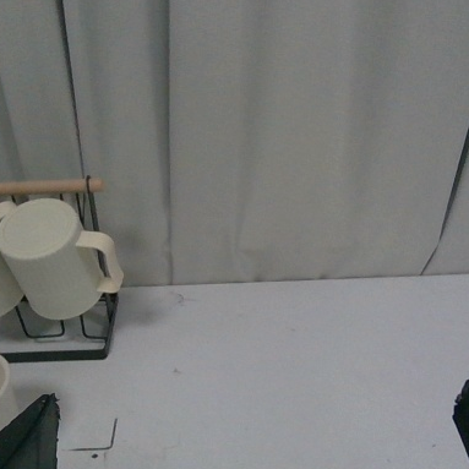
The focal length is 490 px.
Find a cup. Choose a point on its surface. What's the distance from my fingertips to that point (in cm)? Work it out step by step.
Where the fingertips would meet: at (235, 397), depth ~ 10.0 cm
Cup: at (48, 251), depth ~ 41.6 cm
Ahead = object depth - fingertip depth = 41.6 - 10.0 = 31.6 cm
Right of the fingertips ~ -13.5 cm
Down from the fingertips ~ -5.3 cm
Total distance = sqrt(ahead**2 + right**2 + down**2) = sqrt(31.6**2 + (-13.5)**2 + (-5.3)**2) = 34.8 cm
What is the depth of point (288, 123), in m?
0.516
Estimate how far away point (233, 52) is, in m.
0.465
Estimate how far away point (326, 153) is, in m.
0.538
